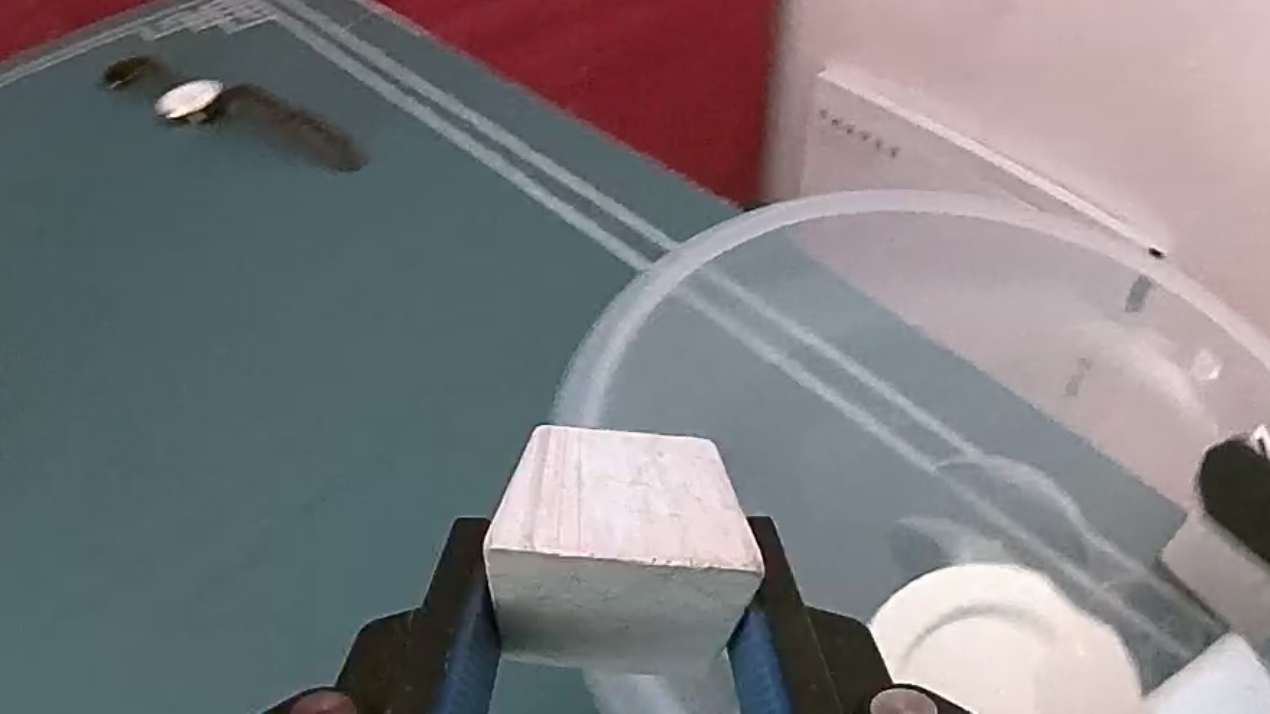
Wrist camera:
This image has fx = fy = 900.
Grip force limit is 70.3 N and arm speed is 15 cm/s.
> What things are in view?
White block, gripper jaws, clear round-rimmed container, white round plate-like item, teal mat, red surface.
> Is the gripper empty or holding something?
The gripper is holding something between its jaws.
> Depth check: which is nearer the camera, the object at <226, 106> or the white wooden cube at <620, 541>?
the white wooden cube
> Any idea how wide the white wooden cube at <620, 541> is?
32mm
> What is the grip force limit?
The grip force limit is 70.3 N.
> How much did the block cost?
The photo can't tell me what the block cost.
